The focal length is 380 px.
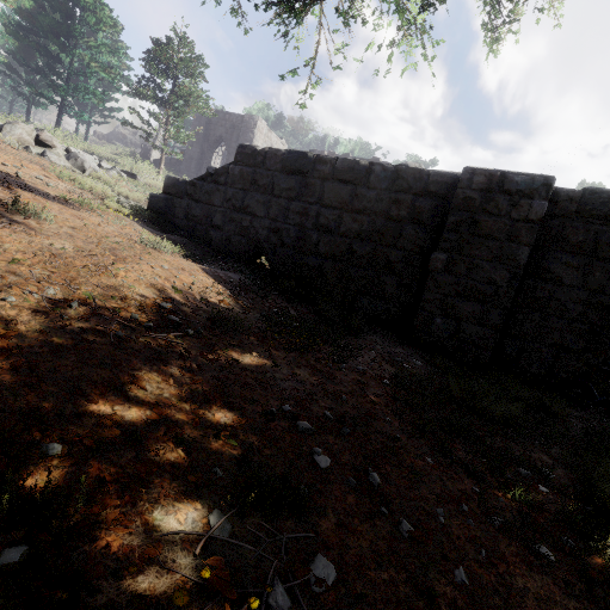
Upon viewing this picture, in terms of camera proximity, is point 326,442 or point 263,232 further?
point 263,232

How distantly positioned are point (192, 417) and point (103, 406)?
511 millimetres

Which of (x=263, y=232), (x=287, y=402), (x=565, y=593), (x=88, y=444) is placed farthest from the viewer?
(x=263, y=232)

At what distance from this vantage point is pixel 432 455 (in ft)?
9.32

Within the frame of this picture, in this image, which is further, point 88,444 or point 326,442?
point 326,442

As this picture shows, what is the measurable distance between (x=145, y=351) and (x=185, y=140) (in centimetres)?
2258

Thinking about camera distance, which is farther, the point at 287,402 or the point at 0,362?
the point at 287,402

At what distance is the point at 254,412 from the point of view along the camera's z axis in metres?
2.71

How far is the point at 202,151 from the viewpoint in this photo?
1291 inches

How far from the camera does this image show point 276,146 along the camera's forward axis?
3473 cm

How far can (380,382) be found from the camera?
4.14m

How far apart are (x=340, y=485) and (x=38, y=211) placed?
187 inches

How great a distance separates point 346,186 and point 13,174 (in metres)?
5.70

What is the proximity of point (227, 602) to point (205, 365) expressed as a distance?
6.31 ft

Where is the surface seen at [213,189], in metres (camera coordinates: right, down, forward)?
(-2.03, -2.52, 8.71)

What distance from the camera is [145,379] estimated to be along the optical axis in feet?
7.70

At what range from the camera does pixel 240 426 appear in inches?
96.0

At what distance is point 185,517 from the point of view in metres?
1.62

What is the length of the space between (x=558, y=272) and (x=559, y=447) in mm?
3039

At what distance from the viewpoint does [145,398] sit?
228 cm

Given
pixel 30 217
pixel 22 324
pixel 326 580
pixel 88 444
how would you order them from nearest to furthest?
pixel 326 580, pixel 88 444, pixel 22 324, pixel 30 217

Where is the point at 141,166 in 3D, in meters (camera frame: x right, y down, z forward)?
(-7.88, -6.59, 19.15)

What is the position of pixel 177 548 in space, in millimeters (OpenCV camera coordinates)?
(-512, 975, 1461)
